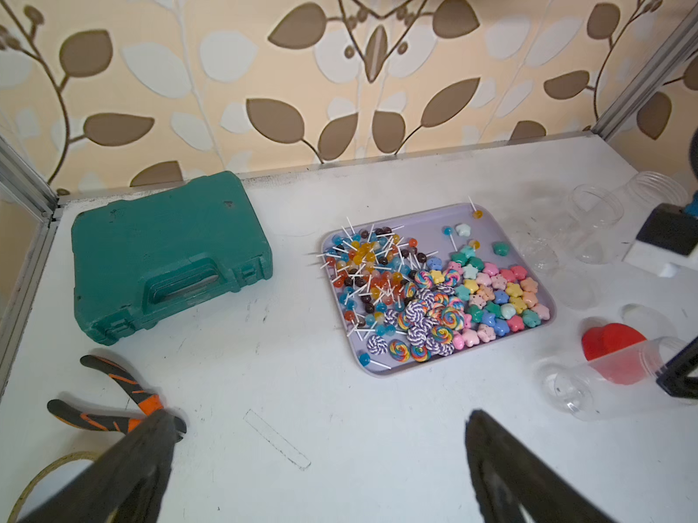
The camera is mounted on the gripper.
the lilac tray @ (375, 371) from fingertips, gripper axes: 7.0 cm to the right, 20.1 cm down and 21.3 cm forward
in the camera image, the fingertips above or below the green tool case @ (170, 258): below
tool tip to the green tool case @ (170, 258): 36.2 cm
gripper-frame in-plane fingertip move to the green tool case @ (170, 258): 20.1 cm to the left and 8.6 cm down
